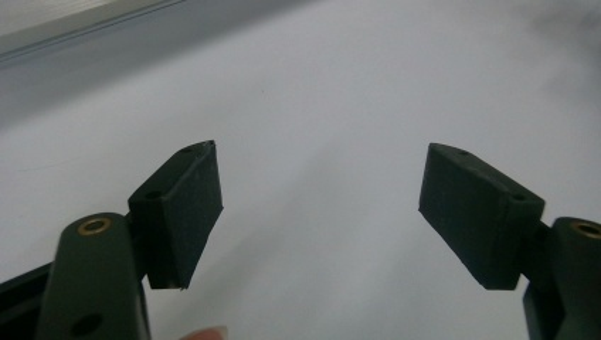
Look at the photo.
I want the one farther from the camera, the spot at pixel (158,80) or the spot at pixel (450,30). Answer: spot at pixel (450,30)
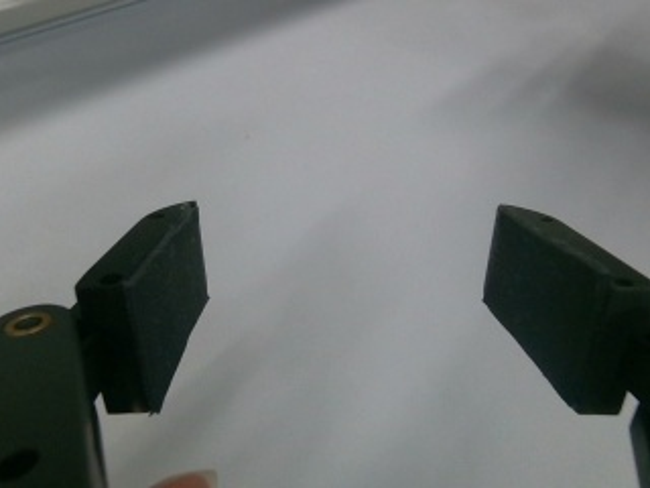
I want the one farther from the camera, the spot at pixel (496,440) or the spot at pixel (311,177). Answer: spot at pixel (311,177)
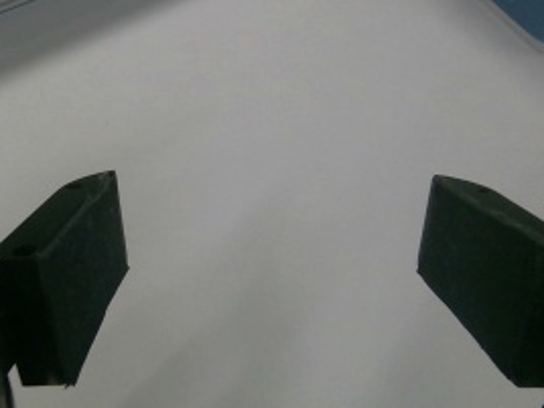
I want the one farther from the camera, the spot at pixel (110,283) or the spot at pixel (390,185). Answer: spot at pixel (390,185)
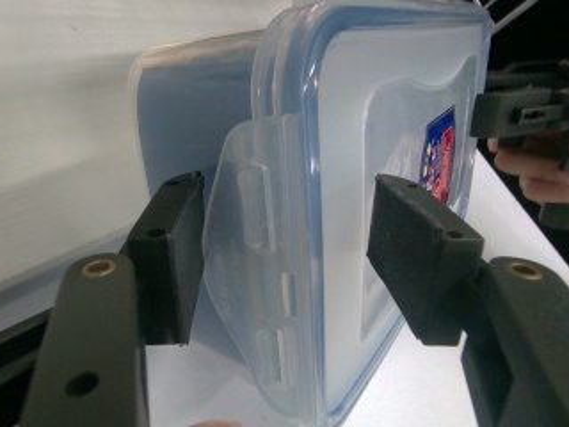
I want the one farther from the camera, the spot at pixel (63,104) or the spot at pixel (70,228). Answer: spot at pixel (63,104)
